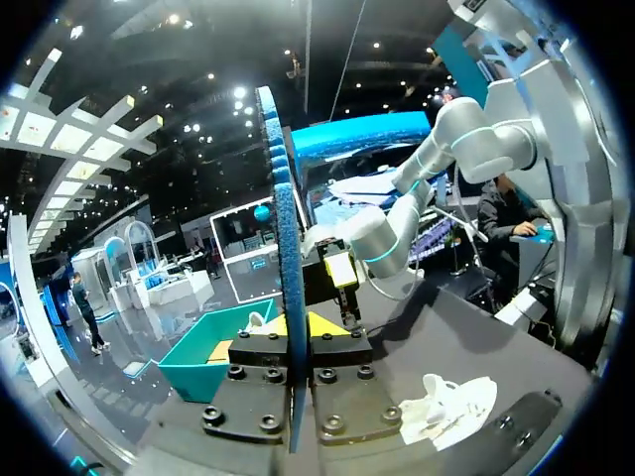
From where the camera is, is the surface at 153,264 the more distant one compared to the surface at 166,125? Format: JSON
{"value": true}
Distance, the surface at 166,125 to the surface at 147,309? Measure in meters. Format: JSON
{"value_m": 4.93}
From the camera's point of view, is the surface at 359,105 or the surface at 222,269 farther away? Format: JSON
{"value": "surface at 222,269"}
